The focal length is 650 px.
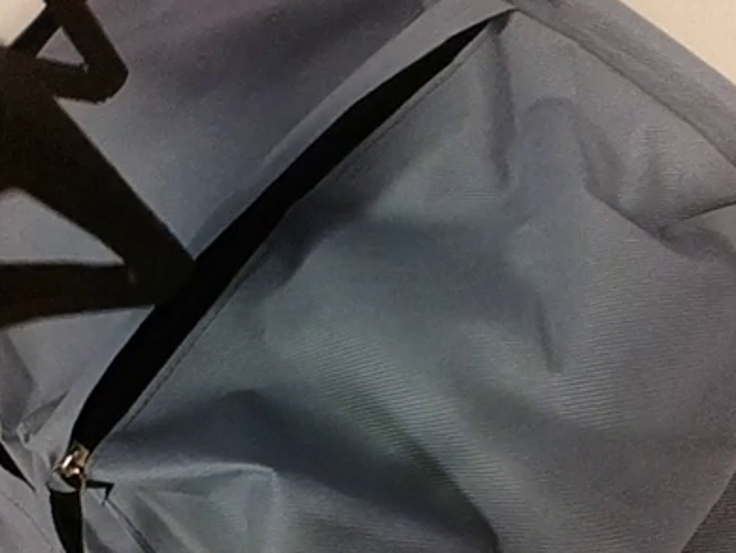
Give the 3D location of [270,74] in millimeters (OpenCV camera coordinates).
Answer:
(-39, -83, 257)

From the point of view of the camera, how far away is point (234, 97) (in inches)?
10.07

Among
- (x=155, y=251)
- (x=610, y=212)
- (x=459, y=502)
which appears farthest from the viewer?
(x=610, y=212)

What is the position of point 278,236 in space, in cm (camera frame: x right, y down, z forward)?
(-3.0, -1.3, 21.4)

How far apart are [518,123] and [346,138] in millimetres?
58

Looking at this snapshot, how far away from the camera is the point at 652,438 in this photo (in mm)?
162

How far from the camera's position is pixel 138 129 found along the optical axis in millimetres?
259

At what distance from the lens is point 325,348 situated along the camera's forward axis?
19.2 centimetres

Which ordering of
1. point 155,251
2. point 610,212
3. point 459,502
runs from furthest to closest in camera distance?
point 610,212
point 459,502
point 155,251

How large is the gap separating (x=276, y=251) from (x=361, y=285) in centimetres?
3.3

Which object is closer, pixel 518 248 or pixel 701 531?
pixel 701 531

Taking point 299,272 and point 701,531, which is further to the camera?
point 299,272

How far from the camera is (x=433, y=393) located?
0.178m

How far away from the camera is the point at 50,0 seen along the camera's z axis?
17.2 centimetres

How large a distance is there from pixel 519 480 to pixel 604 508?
0.024 metres

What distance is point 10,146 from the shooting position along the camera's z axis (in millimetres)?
91

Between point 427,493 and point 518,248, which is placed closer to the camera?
point 427,493

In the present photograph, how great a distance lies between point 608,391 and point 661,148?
88mm

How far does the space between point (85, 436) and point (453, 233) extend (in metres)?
0.132

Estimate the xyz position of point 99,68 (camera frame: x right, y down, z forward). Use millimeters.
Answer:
(-88, -71, 197)

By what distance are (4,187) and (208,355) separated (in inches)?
4.41

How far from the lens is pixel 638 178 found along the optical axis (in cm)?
19.8

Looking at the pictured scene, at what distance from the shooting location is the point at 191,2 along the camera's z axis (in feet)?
0.896
